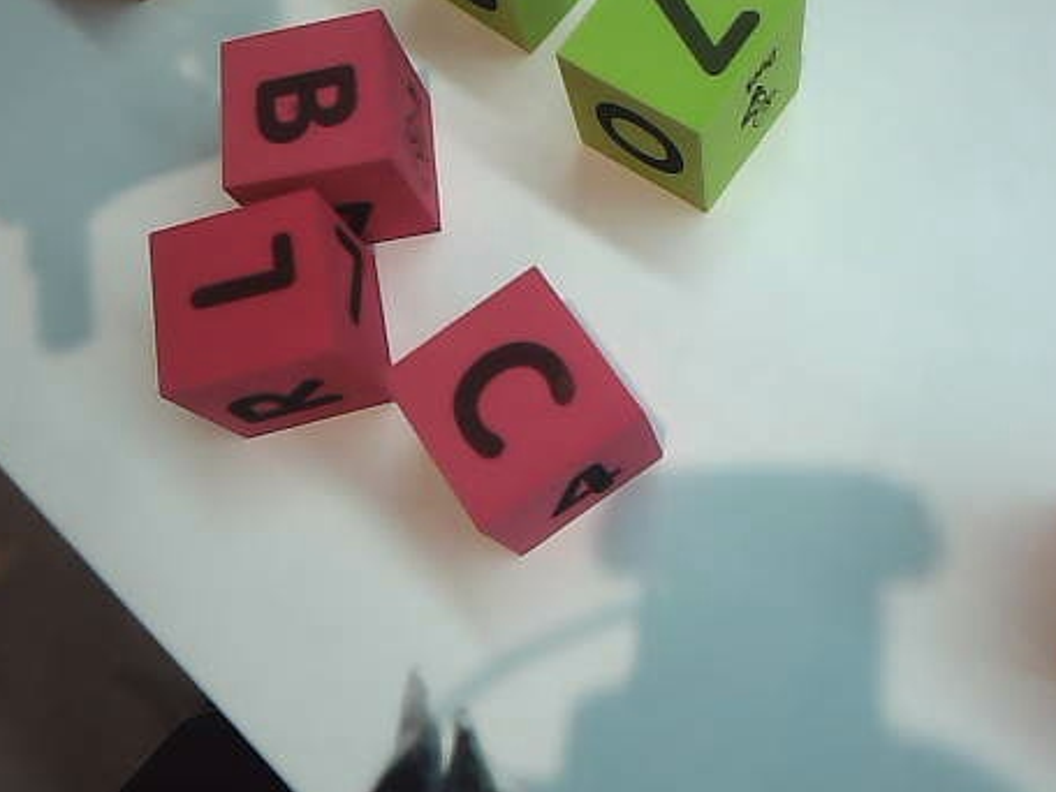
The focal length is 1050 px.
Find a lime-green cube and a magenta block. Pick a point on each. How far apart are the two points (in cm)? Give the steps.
Lime-green cube: at (679, 68), depth ≈ 28.5 cm
Magenta block: at (515, 404), depth ≈ 26.5 cm
Difference across the image ≈ 10.0 cm
Depth difference = 28.5 − 26.5 = 2.0 cm
Total distance = √(difference across the image² + depth difference²) = √(10.0² + 2.0²) = 10.2 cm
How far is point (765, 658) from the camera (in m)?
0.281
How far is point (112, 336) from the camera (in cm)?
35.4
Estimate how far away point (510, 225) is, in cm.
33.8
